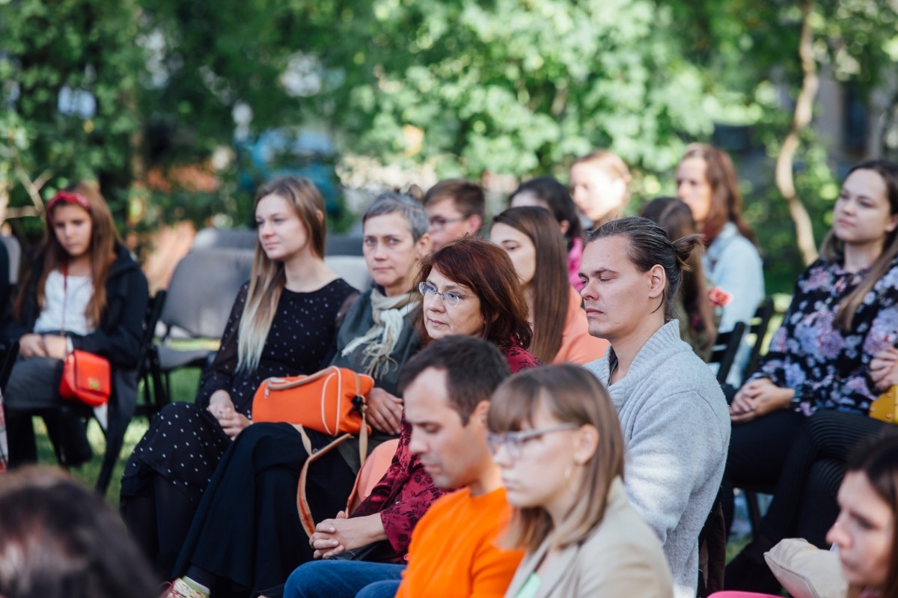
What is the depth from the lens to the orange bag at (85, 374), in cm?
1007.2
